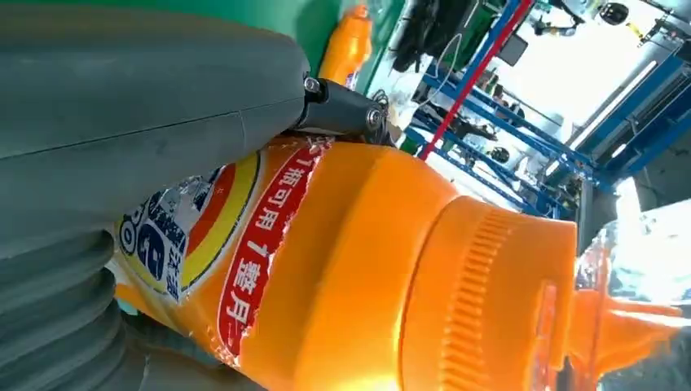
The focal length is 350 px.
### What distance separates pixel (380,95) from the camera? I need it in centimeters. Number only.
103.4

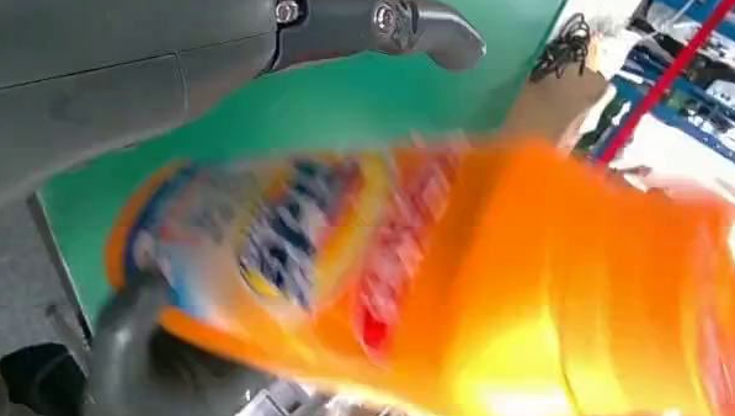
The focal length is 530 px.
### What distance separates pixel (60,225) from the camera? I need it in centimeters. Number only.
31.3

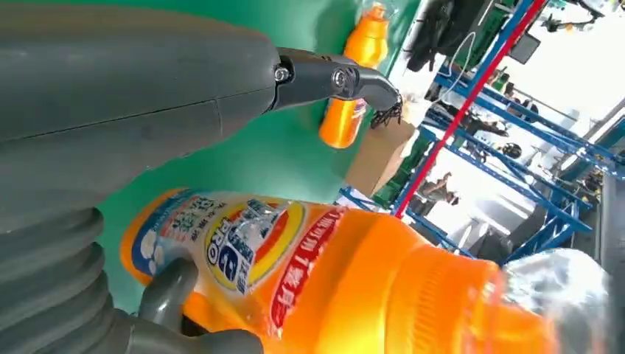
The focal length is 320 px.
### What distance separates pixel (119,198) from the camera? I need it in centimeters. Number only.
33.5

